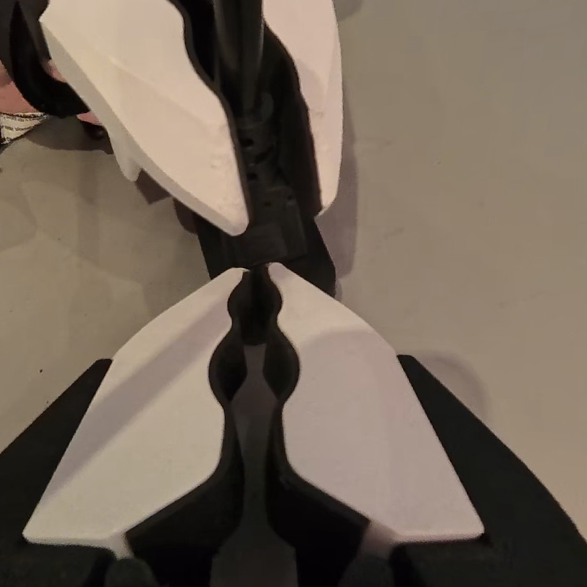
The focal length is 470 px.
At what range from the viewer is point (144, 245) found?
18.1cm

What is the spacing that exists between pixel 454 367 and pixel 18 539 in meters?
0.131

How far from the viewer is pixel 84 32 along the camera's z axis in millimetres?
90

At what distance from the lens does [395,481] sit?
7.2 cm

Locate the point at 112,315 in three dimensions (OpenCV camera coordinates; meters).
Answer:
(-0.069, 0.010, 0.168)

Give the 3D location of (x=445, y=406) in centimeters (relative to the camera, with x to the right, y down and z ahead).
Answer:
(2.7, 2.2, 8.8)

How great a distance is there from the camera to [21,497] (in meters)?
0.065

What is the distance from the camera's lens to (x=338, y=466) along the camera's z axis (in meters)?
0.074

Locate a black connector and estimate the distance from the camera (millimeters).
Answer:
[271,237], 124 millimeters

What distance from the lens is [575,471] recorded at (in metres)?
0.140

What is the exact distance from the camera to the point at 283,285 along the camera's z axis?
118mm

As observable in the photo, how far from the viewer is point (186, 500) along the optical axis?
0.218 ft

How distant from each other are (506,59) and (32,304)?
8.71 inches

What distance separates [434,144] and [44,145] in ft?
0.562
